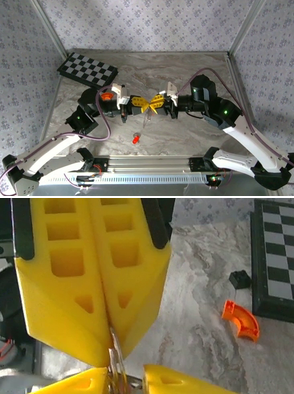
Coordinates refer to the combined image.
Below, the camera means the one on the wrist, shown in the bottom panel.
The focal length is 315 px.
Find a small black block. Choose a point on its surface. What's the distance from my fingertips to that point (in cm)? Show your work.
Where the fingertips would meet: pixel (126, 381), depth ≈ 9.3 cm
Small black block: pixel (239, 280), depth ≈ 62.4 cm
Forward = object depth − fingertip depth = 62.4 − 9.3 = 53.1 cm
Right of the fingertips ≈ 23.0 cm
Down from the fingertips ≈ 0.0 cm
Total distance = √(forward² + right² + down²) = √(53.1² + 23.0² + 0.0²) = 57.9 cm
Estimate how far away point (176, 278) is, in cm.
64.9
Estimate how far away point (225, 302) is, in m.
0.60
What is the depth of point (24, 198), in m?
0.11
